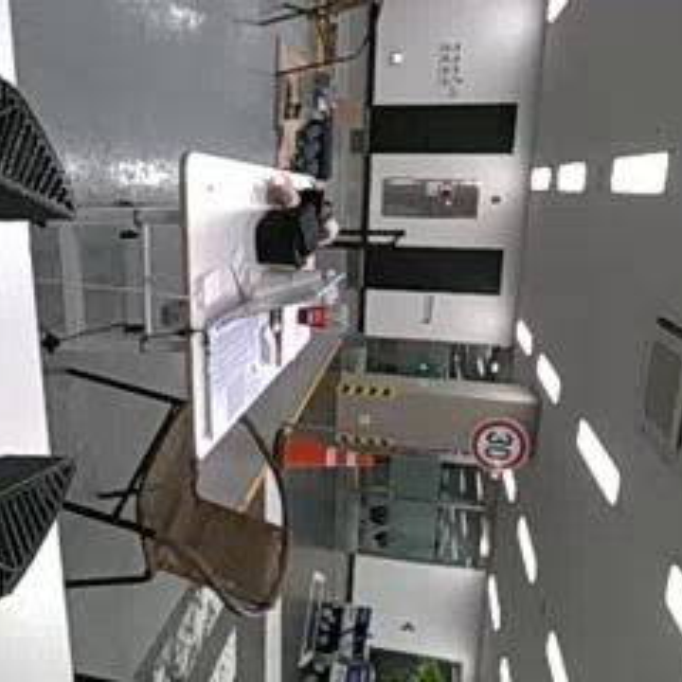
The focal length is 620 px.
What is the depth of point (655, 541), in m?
4.105
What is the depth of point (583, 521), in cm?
566.4
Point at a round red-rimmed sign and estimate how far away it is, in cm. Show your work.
Location: (501, 441)
Endpoints: (473, 444), (529, 444)
Span in the image = 529 − 473 = 56 px
Physical span ≈ 45.1 cm
Depth = focal length × physical span / span in the image = 620 × 45.1 / 56 = 499.3 cm
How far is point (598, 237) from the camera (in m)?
5.924
